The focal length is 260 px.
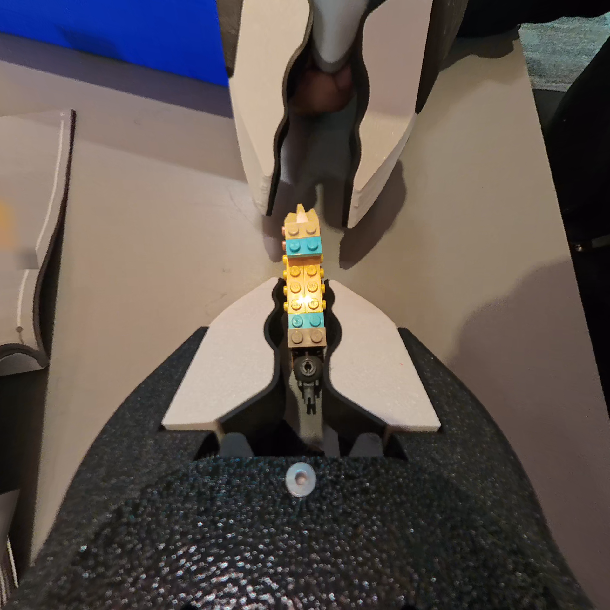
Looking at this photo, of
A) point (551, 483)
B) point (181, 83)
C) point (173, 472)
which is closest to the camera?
point (173, 472)

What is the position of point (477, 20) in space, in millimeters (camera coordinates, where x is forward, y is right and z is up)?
(218, 147, 243)

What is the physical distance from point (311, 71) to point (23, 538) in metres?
0.281

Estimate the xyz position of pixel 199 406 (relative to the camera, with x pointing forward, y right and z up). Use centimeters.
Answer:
(6.6, -2.7, -2.6)

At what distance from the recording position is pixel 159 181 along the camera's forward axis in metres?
0.181

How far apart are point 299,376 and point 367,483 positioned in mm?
66

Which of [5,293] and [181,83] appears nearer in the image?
[5,293]

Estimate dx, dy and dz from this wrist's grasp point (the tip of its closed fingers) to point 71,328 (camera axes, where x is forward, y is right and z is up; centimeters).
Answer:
(0.6, -13.5, -2.5)

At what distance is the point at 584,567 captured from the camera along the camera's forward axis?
4.77 inches

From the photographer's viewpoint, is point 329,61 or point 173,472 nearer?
point 173,472

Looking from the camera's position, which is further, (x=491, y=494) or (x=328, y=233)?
(x=328, y=233)

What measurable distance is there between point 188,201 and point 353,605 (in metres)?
0.201

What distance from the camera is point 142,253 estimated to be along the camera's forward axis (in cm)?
16.4

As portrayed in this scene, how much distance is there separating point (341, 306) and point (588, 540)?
6.65 inches

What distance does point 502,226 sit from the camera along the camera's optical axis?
17.7cm

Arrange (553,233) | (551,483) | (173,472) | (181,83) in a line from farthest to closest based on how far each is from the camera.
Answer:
(181,83) > (553,233) > (551,483) > (173,472)

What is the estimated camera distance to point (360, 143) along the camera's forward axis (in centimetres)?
11.6

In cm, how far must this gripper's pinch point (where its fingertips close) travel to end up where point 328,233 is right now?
5.0

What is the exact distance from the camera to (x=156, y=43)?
0.190 meters

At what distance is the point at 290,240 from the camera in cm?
11.7

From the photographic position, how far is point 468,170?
19.0cm

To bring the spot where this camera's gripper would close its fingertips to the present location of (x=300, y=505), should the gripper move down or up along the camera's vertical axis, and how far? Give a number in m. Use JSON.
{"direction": "down", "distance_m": 0.047}

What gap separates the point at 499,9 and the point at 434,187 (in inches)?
7.01

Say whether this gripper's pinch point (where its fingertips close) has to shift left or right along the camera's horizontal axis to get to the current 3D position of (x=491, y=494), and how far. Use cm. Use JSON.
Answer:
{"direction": "right", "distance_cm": 3.7}

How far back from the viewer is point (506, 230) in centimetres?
17.6

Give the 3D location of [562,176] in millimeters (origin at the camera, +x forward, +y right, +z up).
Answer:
(211, 212, 106)

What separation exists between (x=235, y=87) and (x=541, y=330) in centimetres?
21.0
